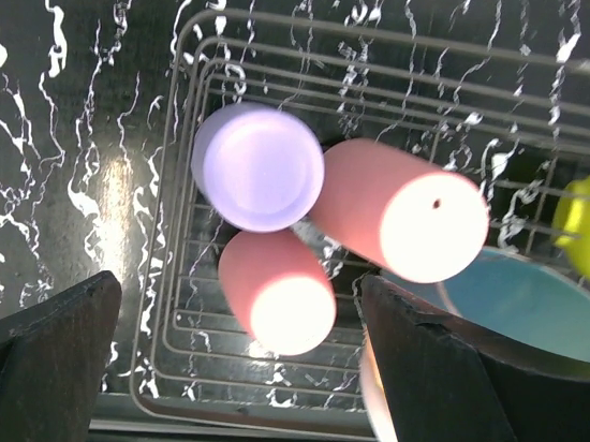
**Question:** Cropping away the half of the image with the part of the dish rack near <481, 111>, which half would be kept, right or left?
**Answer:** left

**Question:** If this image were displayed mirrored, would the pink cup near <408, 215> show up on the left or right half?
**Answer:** left

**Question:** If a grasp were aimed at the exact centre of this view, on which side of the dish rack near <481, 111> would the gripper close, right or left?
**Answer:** left

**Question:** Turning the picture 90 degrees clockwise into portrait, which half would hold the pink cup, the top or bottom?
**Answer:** bottom

